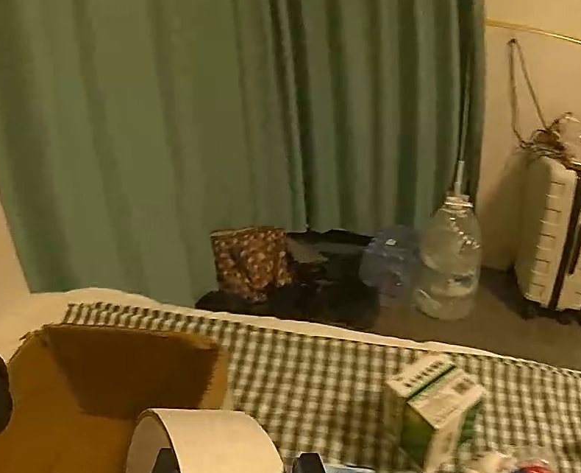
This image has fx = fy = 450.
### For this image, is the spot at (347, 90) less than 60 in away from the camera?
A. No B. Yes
A.

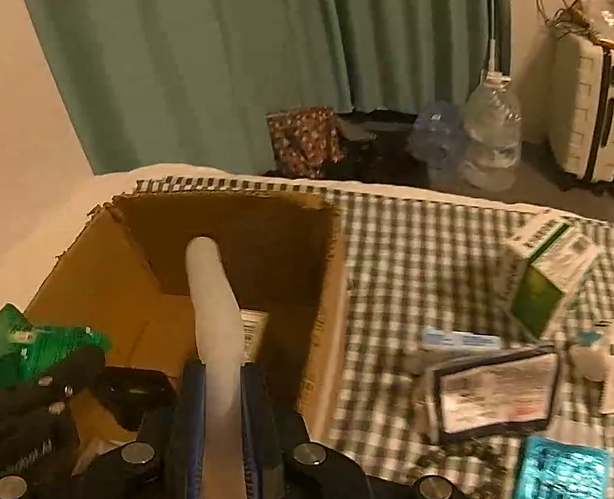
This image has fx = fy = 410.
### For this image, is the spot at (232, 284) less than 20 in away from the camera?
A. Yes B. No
A.

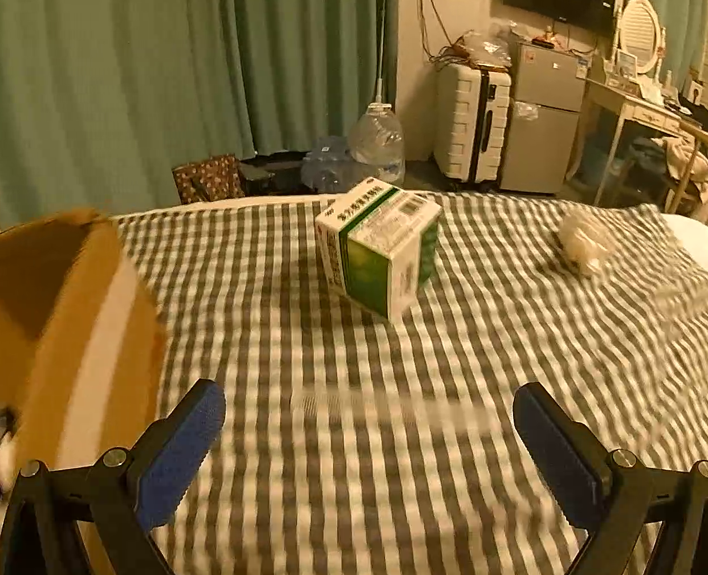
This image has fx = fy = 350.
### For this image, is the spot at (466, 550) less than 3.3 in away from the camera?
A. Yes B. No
B.

